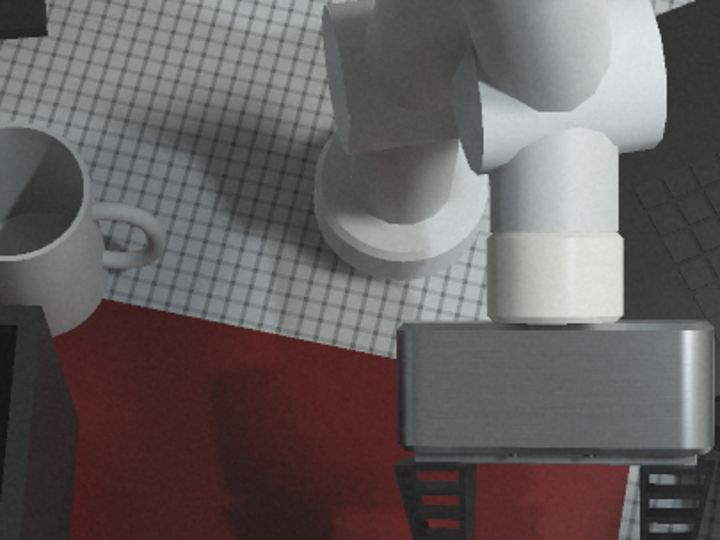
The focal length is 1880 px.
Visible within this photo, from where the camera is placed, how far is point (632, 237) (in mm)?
1104

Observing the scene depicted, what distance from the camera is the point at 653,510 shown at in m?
0.853

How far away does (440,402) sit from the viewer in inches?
33.21

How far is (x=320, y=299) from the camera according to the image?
1.094m

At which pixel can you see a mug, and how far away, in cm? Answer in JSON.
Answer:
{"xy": [25, 212], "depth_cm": 110.4}

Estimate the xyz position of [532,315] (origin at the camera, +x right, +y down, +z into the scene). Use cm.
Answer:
(7.6, 2.0, 82.7)

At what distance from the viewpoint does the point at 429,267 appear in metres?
1.086

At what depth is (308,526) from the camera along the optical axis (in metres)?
1.039

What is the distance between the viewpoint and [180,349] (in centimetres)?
107.9

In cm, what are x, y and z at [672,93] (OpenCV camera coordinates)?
(19.0, -10.8, 114.3)

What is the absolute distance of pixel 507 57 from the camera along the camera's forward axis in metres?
0.775
